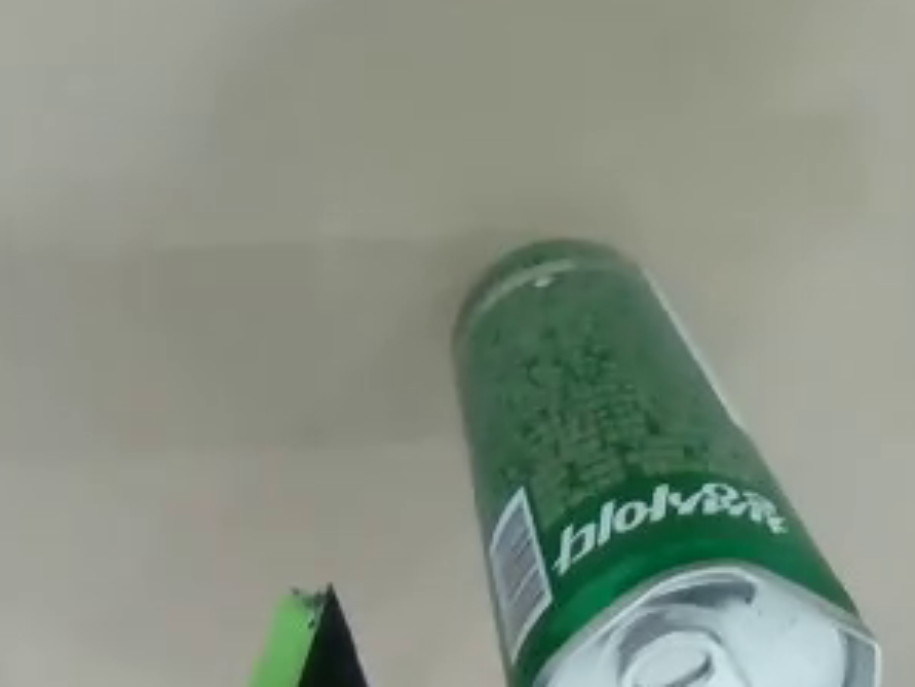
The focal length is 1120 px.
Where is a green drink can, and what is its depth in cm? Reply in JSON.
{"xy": [688, 657], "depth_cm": 14.2}
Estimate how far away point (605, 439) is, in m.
0.17
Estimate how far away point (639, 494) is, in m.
0.16
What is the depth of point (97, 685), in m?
0.28
